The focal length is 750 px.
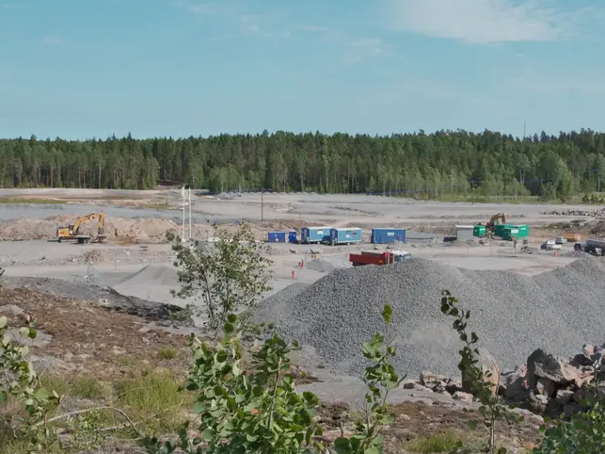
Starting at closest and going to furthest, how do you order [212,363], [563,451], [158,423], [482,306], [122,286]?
1. [212,363]
2. [563,451]
3. [158,423]
4. [482,306]
5. [122,286]

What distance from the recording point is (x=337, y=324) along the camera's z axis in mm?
22927

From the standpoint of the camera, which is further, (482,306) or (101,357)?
(482,306)

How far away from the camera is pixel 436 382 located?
17.7 metres

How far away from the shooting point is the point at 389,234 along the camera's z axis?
198 ft

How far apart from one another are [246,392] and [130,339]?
1604 centimetres

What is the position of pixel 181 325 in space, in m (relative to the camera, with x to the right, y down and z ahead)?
(-3.67, 2.99, 22.69)

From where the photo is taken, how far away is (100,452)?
8425 mm

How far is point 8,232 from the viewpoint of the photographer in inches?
2503

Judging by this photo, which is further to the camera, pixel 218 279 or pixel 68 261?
pixel 68 261

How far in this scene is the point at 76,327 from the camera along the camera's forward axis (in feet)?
64.0

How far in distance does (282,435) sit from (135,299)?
25.1 m

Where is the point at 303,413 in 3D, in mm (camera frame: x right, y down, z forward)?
(6, 1038, 4132)

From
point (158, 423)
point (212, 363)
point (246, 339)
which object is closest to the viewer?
point (212, 363)

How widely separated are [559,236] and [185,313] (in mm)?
51346

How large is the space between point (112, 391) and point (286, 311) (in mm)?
12496

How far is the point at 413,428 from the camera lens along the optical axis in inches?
484

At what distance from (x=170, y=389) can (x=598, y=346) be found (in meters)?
12.9

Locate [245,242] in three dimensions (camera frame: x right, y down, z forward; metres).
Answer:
(-1.65, 0.46, 21.63)

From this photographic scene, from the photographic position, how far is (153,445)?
4523 millimetres

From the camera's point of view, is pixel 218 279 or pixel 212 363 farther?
pixel 218 279

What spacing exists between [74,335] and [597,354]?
41.0ft

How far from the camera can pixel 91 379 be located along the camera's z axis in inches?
540
